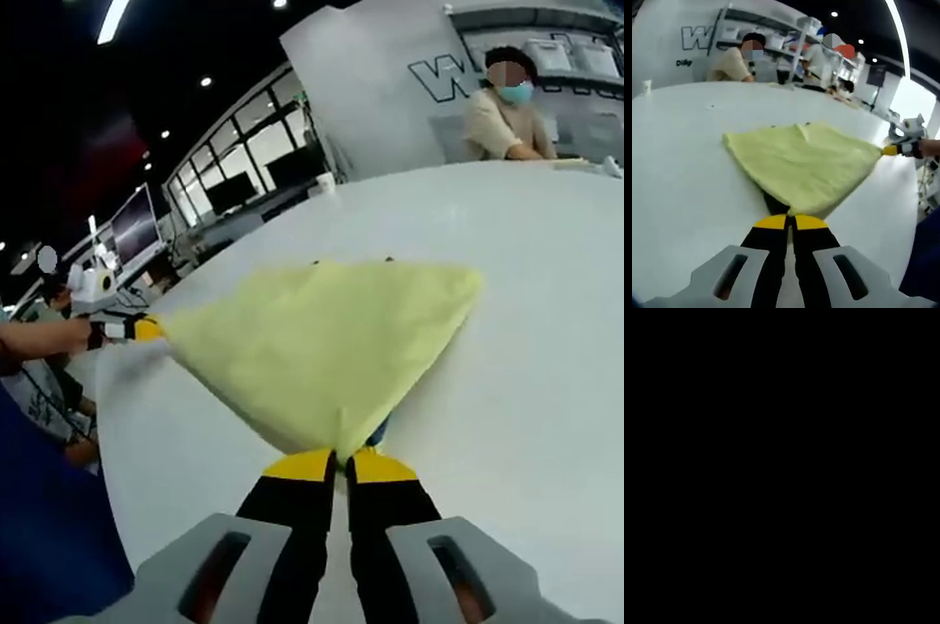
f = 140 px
- What's nearer the camera in this picture, the yellow garment at pixel (803,167) or point (697,70)?
- The yellow garment at pixel (803,167)
- Determine whether point (758,86) is positioned at a distance of less than 2100 mm from the camera. Return a boolean.
- True
- Estimate depth: point (861,172). Report lengths in mm.
- ~254 mm
- What distance is point (877,178) from the camera at? Report lengths in mm.
- ~269 mm
- Depth estimate for point (863,140), please. Report lengths in mm.
- ~458 mm
